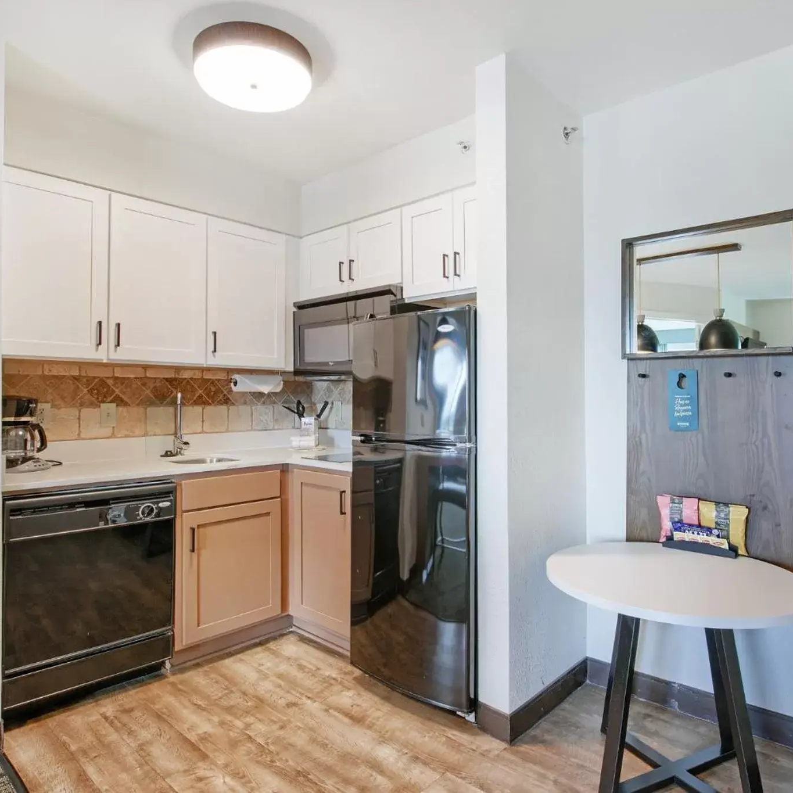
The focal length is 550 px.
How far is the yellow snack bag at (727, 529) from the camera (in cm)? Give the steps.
Edge pixels: (739, 504), (739, 555)
True size ≈ 18.7 cm
Size in the image = 555 − 504 = 51 px
Distance = focal length × true size ÷ size in the image = 550 × 18.7 ÷ 51 = 201.7 cm
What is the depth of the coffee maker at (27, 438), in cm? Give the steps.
Edge pixels: (5, 395), (35, 470)
True size ≈ 35.3 cm
Size in the image = √((35 − 5)² + (470 − 395)²) = 81 px
Distance = focal length × true size ÷ size in the image = 550 × 35.3 ÷ 81 = 239.7 cm
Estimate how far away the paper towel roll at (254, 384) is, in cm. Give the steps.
Edge pixels: (231, 383), (283, 384)
True size ≈ 32.0 cm
Size in the image = √((283 − 231)² + (384 − 383)²) = 52 px
Distance = focal length × true size ÷ size in the image = 550 × 32.0 ÷ 52 = 338.5 cm
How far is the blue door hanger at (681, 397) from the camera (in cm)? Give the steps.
Edge pixels: (682, 369), (683, 431)
True size ≈ 24.6 cm
Size in the image = √((683 − 682)² + (431 − 369)²) = 62 px
Distance = focal length × true size ÷ size in the image = 550 × 24.6 ÷ 62 = 218.2 cm
